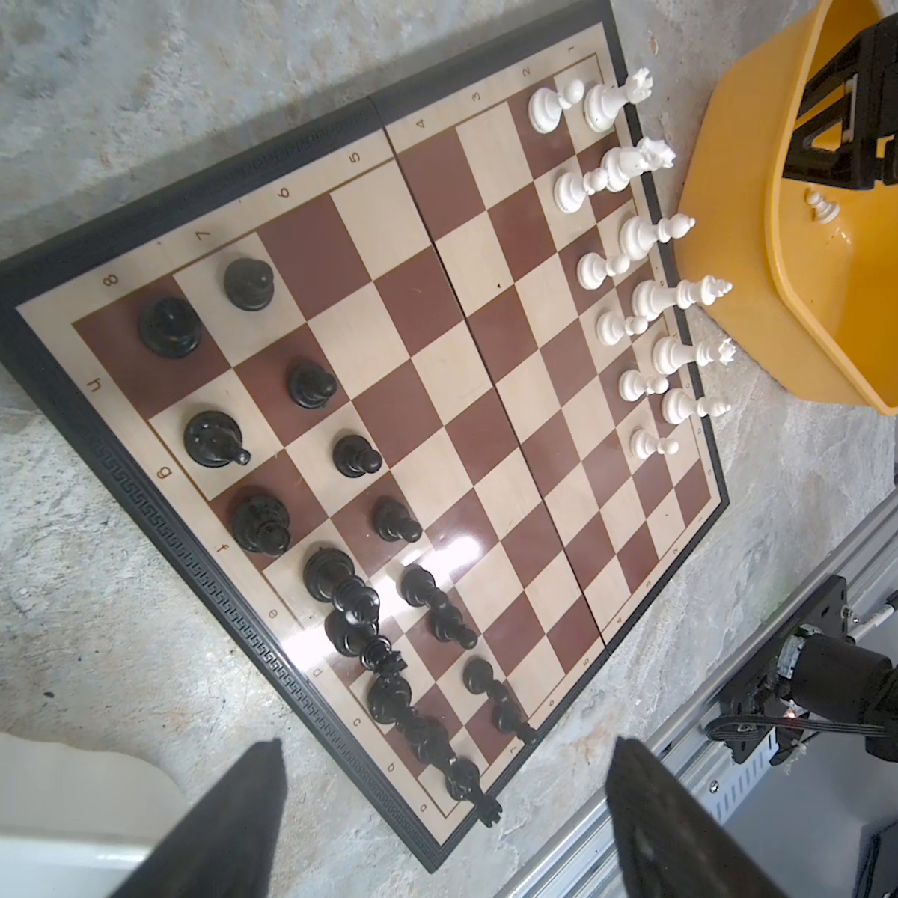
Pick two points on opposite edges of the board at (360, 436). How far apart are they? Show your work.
Physical size ≈ 28.7 cm
Endpoints: (188, 581), (653, 192)
Apparent size = sqrt((653 - 188)^2 + (581 - 192)^2) = 606 px
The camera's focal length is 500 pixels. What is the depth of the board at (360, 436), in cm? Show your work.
Distance from the camera = focal length * physical size / apparent size = 500 * 28.7 / 606 = 23.7 cm
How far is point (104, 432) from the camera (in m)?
0.16
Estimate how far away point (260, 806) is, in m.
0.08
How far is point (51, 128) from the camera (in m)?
0.15
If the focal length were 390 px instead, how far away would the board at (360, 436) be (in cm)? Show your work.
Distance from the camera = focal length * physical size / apparent size = 390 * 28.7 / 606 = 18.5 cm
